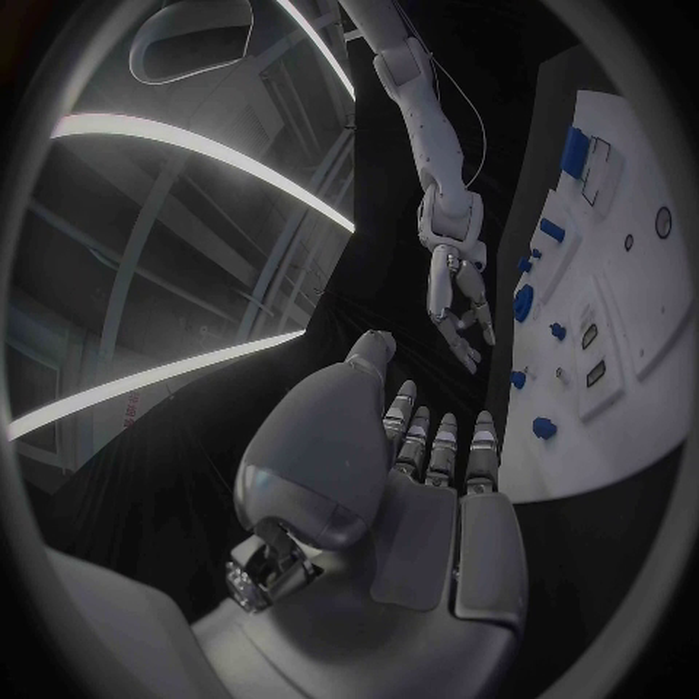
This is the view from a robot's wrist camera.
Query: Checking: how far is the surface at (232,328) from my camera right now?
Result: That's 221.5 centimetres.
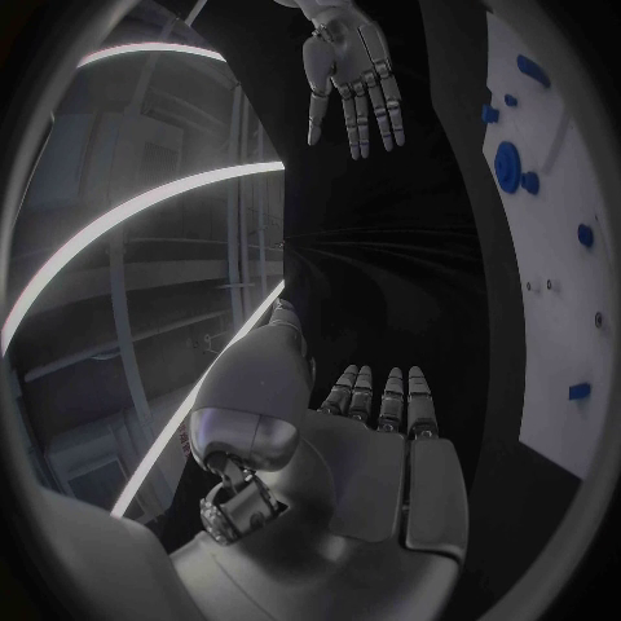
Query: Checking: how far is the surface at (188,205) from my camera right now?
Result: That's 180.1 centimetres.
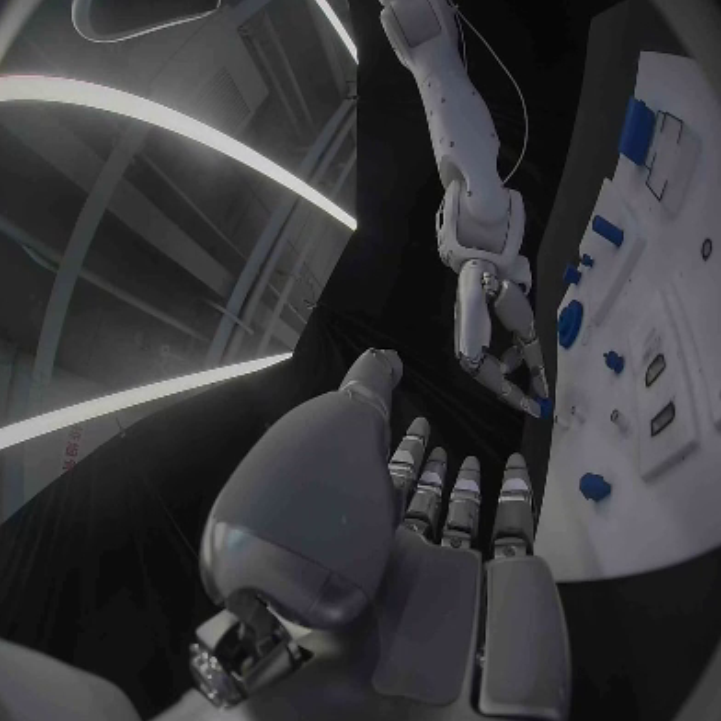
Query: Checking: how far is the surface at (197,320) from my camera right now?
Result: That's 207.8 centimetres.
